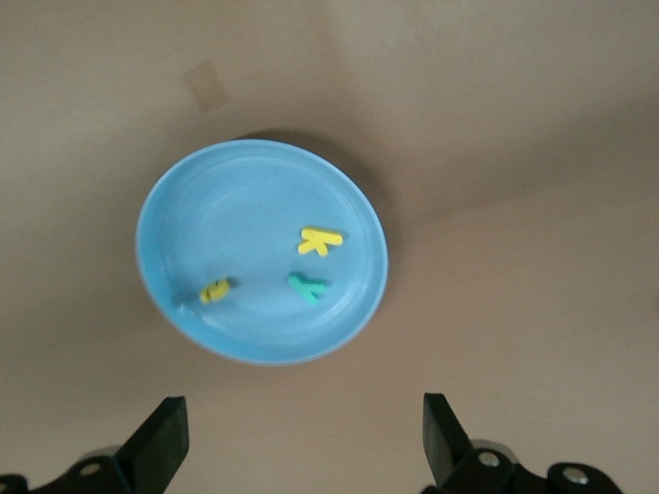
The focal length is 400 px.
Input: Quick check: width of the blue plate at [224, 216], in centimeters? Reply in plain English.
Output: Close to 19.7cm.
